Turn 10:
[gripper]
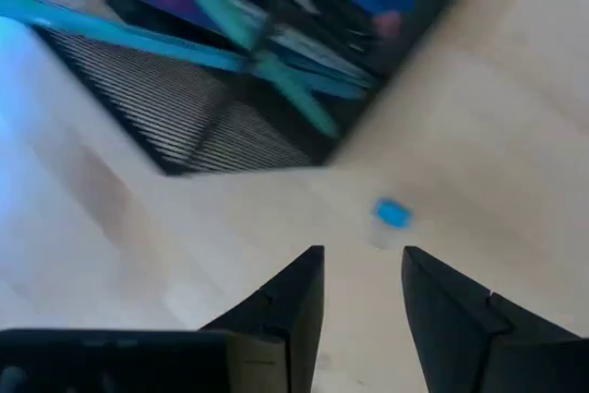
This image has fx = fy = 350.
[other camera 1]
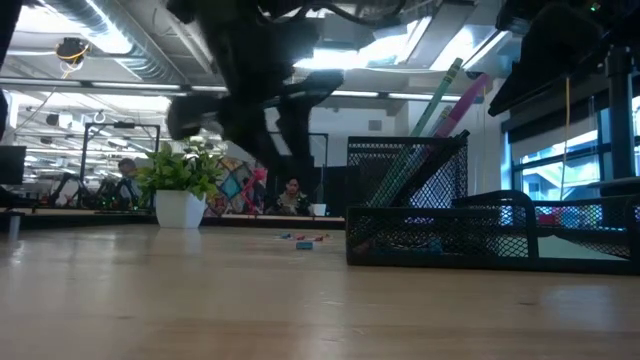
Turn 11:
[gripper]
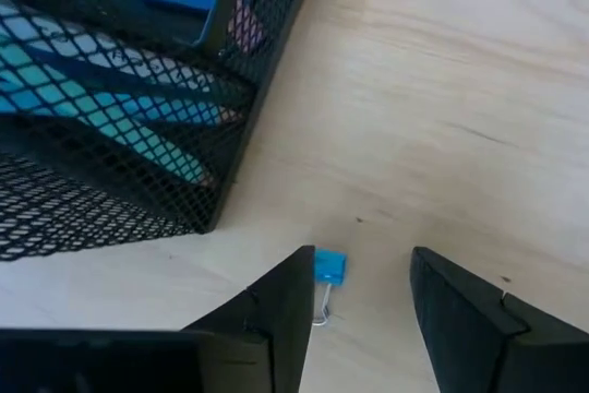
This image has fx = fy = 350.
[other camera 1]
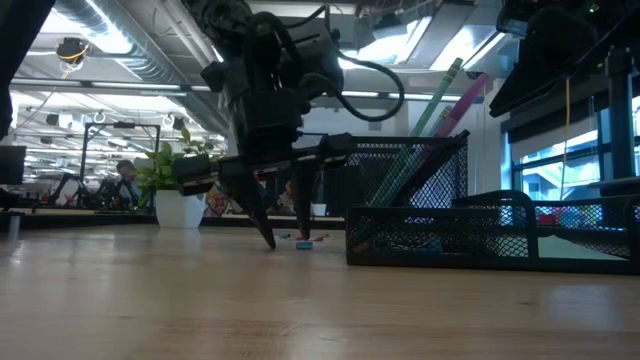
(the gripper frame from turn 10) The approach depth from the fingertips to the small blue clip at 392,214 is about 6 cm.
